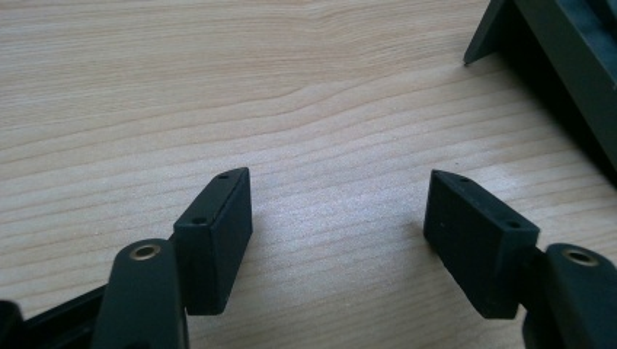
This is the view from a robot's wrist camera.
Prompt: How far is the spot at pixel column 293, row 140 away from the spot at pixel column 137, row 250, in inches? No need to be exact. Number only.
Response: 3

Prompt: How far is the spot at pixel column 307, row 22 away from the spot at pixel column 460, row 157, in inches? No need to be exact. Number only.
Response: 4

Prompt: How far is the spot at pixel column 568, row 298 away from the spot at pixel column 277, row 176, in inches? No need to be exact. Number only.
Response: 4

